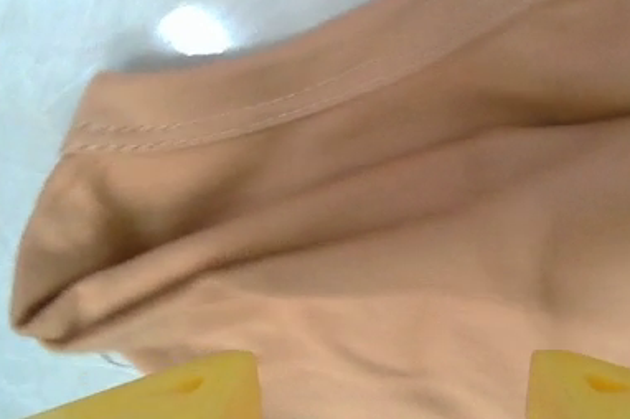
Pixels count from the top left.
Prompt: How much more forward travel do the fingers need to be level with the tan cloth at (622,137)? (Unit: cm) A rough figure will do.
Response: 3 centimeters.

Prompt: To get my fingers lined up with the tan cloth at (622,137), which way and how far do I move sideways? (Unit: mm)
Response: 38 millimeters to the right.

